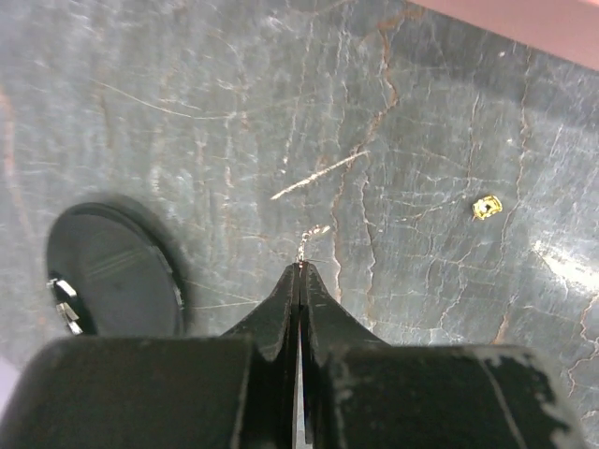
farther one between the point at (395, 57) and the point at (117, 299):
the point at (117, 299)
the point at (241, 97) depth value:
22.3cm
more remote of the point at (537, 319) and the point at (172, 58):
the point at (172, 58)
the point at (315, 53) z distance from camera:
19.9cm
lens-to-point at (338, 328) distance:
8.5cm
